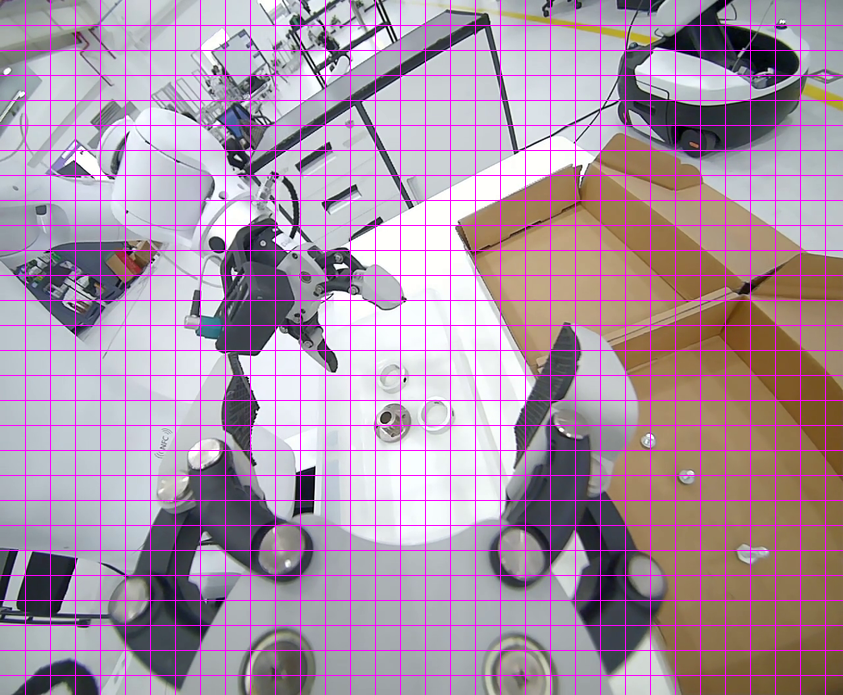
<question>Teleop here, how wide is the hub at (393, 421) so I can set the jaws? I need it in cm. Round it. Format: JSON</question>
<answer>{"answer_cm": 6}</answer>
